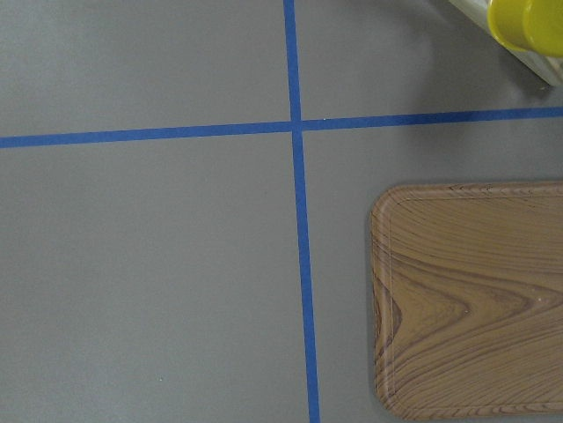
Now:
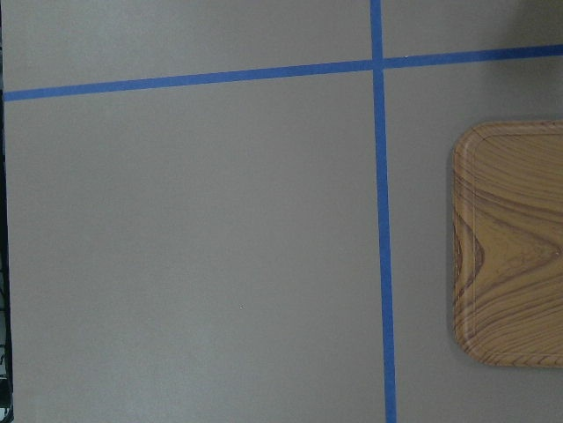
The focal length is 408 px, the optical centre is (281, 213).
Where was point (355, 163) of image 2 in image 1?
[277, 225]
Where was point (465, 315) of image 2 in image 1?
[386, 374]
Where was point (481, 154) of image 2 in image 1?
[396, 218]
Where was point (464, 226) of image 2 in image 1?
[382, 287]
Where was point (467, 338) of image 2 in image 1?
[388, 397]
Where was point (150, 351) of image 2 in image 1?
out of view
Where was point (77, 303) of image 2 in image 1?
out of view
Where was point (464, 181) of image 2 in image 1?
[381, 245]
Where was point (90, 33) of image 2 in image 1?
out of view
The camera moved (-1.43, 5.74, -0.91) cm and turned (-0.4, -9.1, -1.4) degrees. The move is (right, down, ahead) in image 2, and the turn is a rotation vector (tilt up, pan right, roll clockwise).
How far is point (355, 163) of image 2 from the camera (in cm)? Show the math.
Match in image 1: (277, 225)
Lens distortion: small
With the camera's turn undone = (277, 225) rotated by (0.4, 9.1, 1.4) degrees = (342, 223)
Shift in y = 223 - 163 = 60 px
Pixels from centre = 223 - 213 = 10 px
Depth = (focal length * move down - pixels from centre * move ahead) / shift = (408 * 5.74 - 10 * (-0.91)) / 60 = (2341.92 - (-9.1)) / 60 = 2351.02 / 60 = 39.2 cm
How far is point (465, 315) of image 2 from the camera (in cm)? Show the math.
Match in image 1: (386, 374)
Lens distortion: small
With the camera's turn undone = (386, 374) rotated by (0.4, 9.1, 1.4) degrees = (454, 383)
Shift in y = 383 - 315 = 68 px
Pixels from centre = 383 - 213 = 170 px
Depth = (focal length * move down - pixels from centre * move ahead) / shift = (408 * 5.74 - 170 * (-0.91)) / 68 = (2341.92 - (-154.7)) / 68 = 2496.62 / 68 = 36.7 cm
